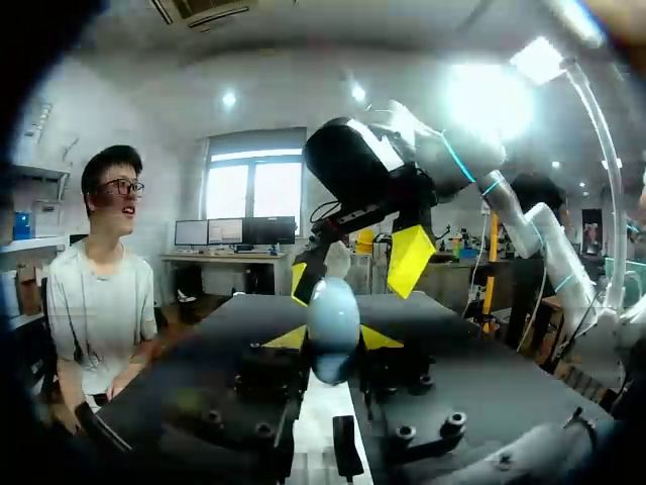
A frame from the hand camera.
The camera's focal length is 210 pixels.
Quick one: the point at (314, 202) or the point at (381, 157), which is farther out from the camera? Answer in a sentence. Of the point at (381, 157) and the point at (314, 202), the one sitting further away is the point at (314, 202).
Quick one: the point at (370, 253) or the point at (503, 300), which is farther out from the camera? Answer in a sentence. Of the point at (503, 300) and the point at (370, 253), the one sitting further away is the point at (370, 253).
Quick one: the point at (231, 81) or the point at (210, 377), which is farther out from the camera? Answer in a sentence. Of the point at (210, 377) and the point at (231, 81), the one sitting further away is the point at (231, 81).
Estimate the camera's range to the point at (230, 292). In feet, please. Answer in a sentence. The distance from the camera to the point at (230, 292) is 8.9 feet.
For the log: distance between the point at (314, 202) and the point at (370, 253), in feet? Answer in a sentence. In the real scene, the point at (314, 202) and the point at (370, 253) are separated by 3.5 feet, point to point.
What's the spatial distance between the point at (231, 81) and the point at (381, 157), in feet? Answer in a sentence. Measured in 3D, the distance from the point at (231, 81) to the point at (381, 157) is 8.6 feet.
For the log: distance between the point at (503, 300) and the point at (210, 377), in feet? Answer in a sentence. The point at (503, 300) and the point at (210, 377) sit about 7.5 feet from each other.
